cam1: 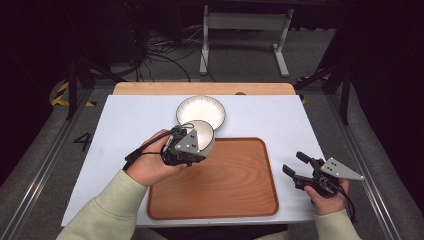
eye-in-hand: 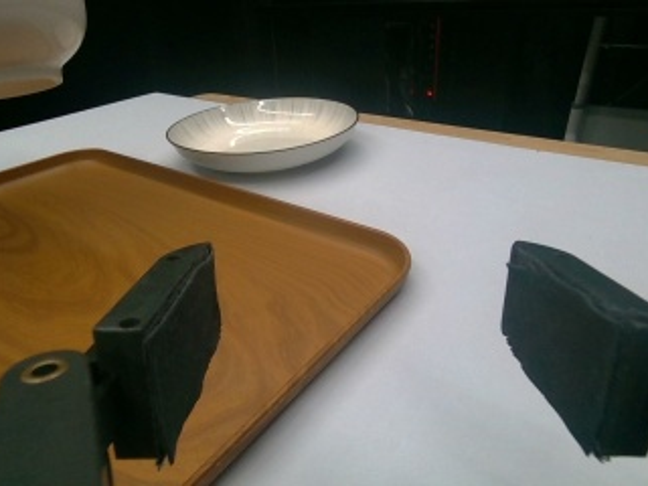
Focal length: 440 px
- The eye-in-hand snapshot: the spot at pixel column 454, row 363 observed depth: 19.1 cm
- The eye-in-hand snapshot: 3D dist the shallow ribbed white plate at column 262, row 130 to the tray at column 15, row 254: 26.2 cm
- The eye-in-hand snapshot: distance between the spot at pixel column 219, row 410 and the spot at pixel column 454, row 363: 10.0 cm
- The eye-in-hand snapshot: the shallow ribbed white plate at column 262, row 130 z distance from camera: 46.8 cm
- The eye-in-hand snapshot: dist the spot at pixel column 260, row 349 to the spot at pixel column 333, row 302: 4.6 cm
